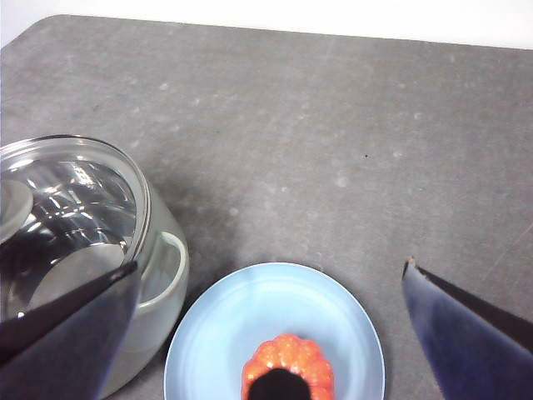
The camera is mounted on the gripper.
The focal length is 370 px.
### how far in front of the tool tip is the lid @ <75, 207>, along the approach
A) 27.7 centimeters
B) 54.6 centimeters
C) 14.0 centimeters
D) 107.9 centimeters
A

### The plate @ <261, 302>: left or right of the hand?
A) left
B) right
A

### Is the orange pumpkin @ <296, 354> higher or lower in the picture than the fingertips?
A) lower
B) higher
A

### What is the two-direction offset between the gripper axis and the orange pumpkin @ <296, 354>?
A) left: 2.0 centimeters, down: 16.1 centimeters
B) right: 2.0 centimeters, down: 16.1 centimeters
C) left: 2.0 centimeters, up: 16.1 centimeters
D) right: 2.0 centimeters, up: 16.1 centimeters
B

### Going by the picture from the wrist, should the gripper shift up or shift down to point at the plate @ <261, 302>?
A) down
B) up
A

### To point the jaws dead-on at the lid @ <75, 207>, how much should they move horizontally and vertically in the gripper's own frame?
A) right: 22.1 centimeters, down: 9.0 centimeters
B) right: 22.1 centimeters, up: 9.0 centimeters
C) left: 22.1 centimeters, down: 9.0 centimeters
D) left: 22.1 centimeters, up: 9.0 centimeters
C

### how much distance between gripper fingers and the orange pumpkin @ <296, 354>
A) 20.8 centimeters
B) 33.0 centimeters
A

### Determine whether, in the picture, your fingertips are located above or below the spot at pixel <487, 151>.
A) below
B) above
A

